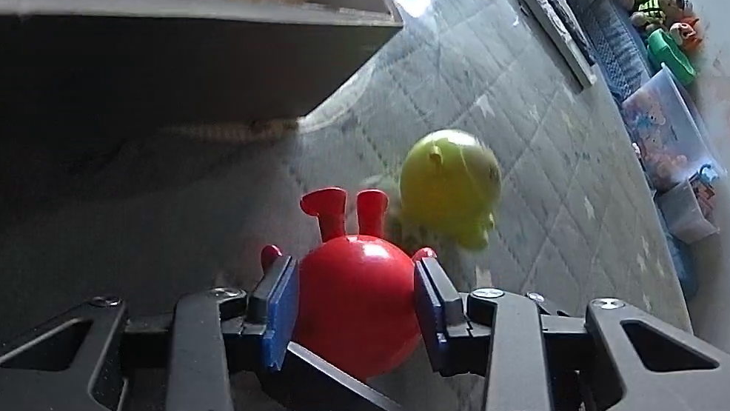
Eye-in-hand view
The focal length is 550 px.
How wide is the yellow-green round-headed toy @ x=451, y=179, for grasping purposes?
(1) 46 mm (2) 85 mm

(1) 46 mm

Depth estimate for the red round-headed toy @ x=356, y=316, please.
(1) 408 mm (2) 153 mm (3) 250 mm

(2) 153 mm

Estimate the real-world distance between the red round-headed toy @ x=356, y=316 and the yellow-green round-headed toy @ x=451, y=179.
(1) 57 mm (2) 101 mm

(2) 101 mm

